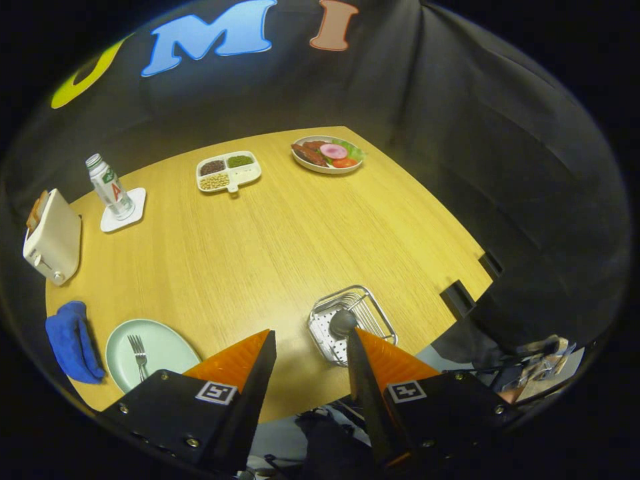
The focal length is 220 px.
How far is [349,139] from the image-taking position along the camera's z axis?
71.9 cm

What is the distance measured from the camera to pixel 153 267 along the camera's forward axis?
0.298 metres

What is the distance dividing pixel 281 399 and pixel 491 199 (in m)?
0.725

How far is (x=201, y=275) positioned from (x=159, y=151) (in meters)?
0.515

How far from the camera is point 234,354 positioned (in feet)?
0.331

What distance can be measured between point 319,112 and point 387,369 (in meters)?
0.850

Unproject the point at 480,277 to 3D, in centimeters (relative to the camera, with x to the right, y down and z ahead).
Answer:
(36.2, 9.5, 37.6)

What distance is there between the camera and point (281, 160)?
562 mm

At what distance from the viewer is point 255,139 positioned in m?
0.633

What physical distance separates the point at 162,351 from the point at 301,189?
0.468 metres

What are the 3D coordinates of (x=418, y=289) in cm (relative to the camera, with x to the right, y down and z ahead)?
(17.4, 10.0, 34.3)

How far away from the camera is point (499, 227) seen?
467mm

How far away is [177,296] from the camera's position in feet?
0.925

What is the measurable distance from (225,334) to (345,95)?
35.28 inches

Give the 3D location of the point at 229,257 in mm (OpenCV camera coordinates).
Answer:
(-156, 33, 349)

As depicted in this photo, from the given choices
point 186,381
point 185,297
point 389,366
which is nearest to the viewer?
point 186,381

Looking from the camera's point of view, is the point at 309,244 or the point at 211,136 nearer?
the point at 309,244

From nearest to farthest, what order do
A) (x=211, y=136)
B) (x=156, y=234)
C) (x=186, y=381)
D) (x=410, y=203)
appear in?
(x=186, y=381) → (x=156, y=234) → (x=410, y=203) → (x=211, y=136)

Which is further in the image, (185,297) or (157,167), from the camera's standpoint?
(157,167)

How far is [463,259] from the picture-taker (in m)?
0.400

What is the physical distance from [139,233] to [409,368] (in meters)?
0.498

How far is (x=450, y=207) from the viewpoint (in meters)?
0.615

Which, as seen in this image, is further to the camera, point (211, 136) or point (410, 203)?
point (211, 136)
